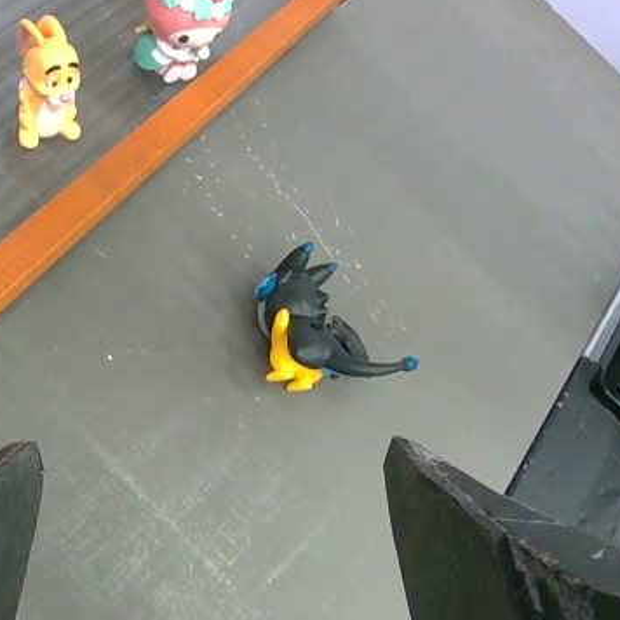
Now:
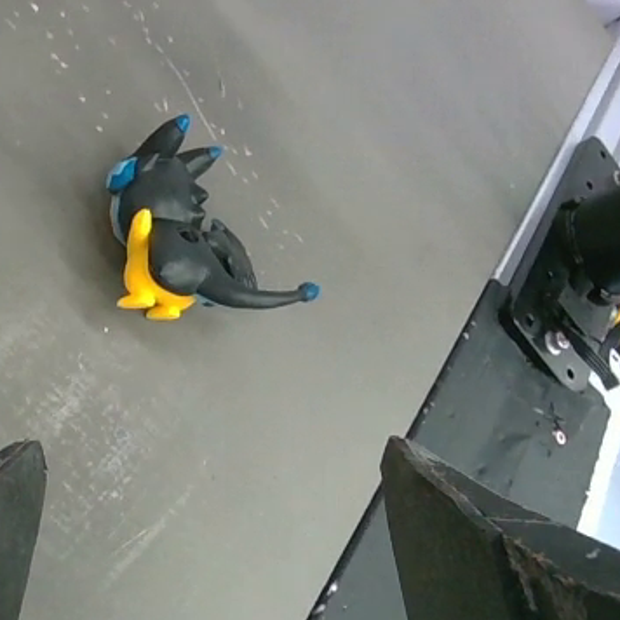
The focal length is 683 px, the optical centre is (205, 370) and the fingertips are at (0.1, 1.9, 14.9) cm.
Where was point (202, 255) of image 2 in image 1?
[327, 339]
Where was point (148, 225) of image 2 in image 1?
[287, 320]
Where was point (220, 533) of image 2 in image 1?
[351, 554]
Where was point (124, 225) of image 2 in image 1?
[269, 321]
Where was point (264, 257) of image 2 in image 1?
[375, 343]
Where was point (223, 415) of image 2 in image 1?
[349, 463]
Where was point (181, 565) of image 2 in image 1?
[321, 576]
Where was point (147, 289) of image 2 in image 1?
[287, 366]
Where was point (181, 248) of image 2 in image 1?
[311, 335]
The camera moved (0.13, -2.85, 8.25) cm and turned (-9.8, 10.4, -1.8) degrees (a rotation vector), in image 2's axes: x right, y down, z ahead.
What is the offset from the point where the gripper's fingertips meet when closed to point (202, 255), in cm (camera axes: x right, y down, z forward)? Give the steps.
Same point in image 1: (327, 339)
Lens distortion: small
Without the rotation = (327, 339) rotated by (9.8, -10.4, 1.8) degrees = (206, 223)
Parallax in y = 223 - 255 = -32 px
Pixels from centre = 223 - 370 = -147 px
Depth = (focal length * move down - pixels from centre * move ahead) / parallax = (683 * (-2.85) - (-147) * 8.25) / (-32) = (-1946.55 - (-1212.75)) / (-32) = -733.8 / (-32) = 22.9 cm
Right of the camera = (x - centre x) * depth / focal length = (202 - 205) * 22.9 / 683 = -0.1 cm
Down from the camera = (y - centre y) * depth / focal length = (255 - 370) * 22.9 / 683 = -3.9 cm
From the fingertips = (right, down, depth) - fingertips = (-0.1, -3.9, 22.9) - (0.1, 1.9, 14.9) = (-0.2, -5.8, 8.0) cm
Would closing now pinch that exact spot? no
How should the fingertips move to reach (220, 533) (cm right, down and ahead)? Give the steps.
Same point in image 1: (351, 554)
Lens distortion: small
Without the rotation = (351, 554) rotated by (9.8, -10.4, 1.8) degrees = (218, 433)
Parallax in y = 433 - 533 = -100 px
Pixels from centre = 433 - 370 = 63 px
Depth = (focal length * move down - pixels from centre * move ahead) / parallax = (683 * (-2.85) - 63 * 8.25) / (-100) = (-1946.55 - 519.75) / (-100) = -2466.3 / (-100) = 24.7 cm
Right of the camera = (x - centre x) * depth / focal length = (220 - 205) * 24.7 / 683 = 0.5 cm
Down from the camera = (y - centre y) * depth / focal length = (533 - 370) * 24.7 / 683 = 5.9 cm
From the fingertips = (right, down, depth) - fingertips = (0.5, 5.9, 24.7) - (0.1, 1.9, 14.9) = (0.4, 4.0, 9.8) cm
Would closing now pinch that exact spot? no
